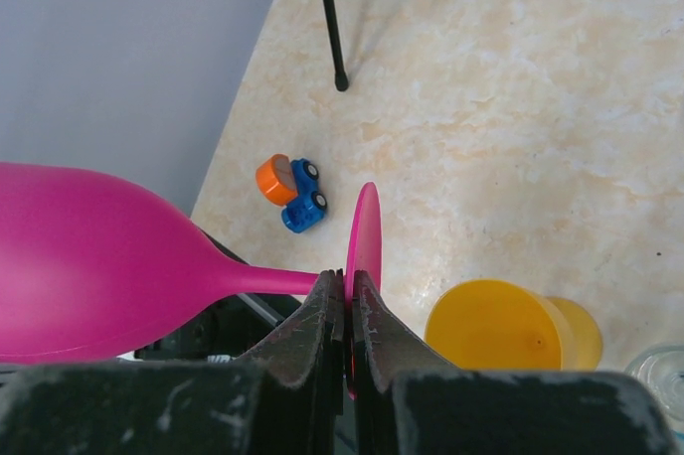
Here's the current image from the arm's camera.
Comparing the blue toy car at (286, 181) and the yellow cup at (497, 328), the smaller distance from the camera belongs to the yellow cup.
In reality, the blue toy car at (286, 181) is 99 mm wide.
